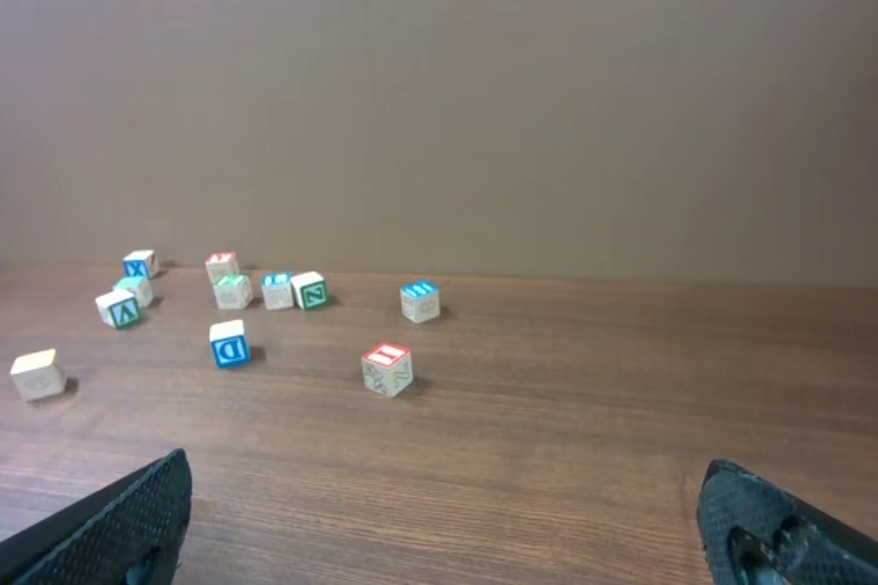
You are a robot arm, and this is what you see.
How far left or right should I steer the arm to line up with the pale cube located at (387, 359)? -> The left/right gap between the gripper fingers and the pale cube located at (387, 359) measures 1.9 in left.
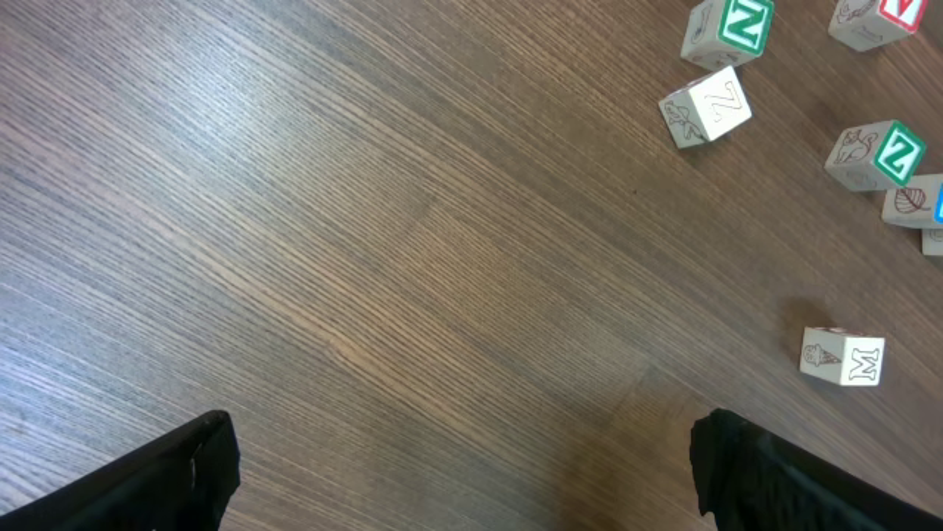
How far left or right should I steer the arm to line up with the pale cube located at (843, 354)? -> The left/right gap between the gripper fingers and the pale cube located at (843, 354) measures 8.8 in right.
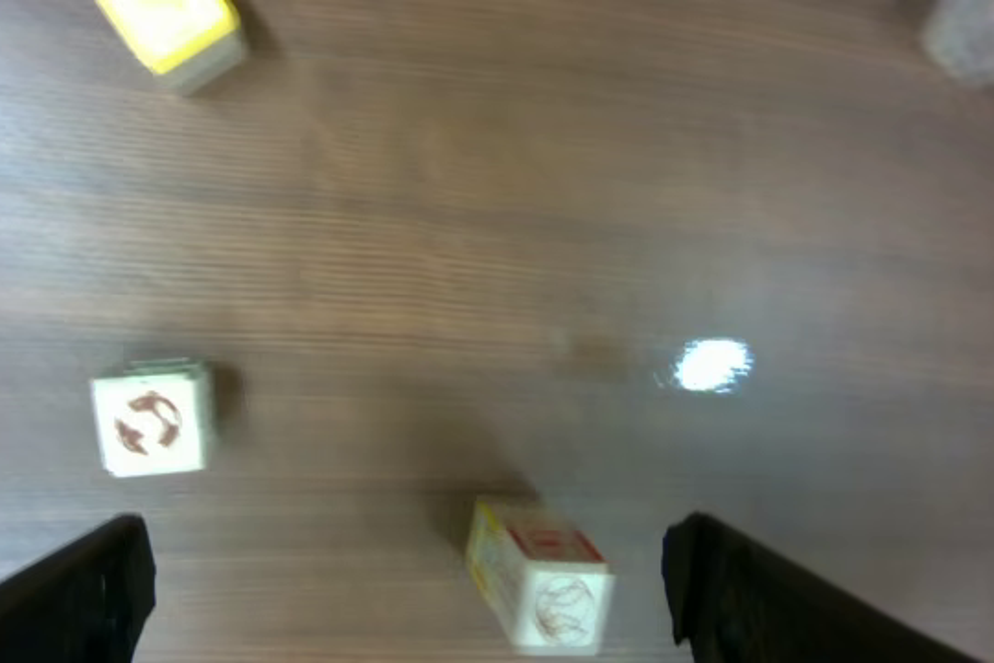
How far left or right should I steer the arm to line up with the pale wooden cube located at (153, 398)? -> The left/right gap between the gripper fingers and the pale wooden cube located at (153, 398) measures 3.2 in left.
